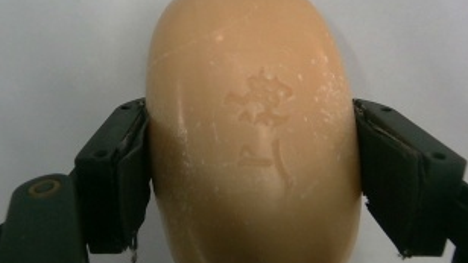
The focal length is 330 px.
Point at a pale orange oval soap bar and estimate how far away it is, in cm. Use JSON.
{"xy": [254, 157], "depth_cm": 6.5}
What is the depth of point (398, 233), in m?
0.071
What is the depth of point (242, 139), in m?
0.065
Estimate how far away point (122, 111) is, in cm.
8.5
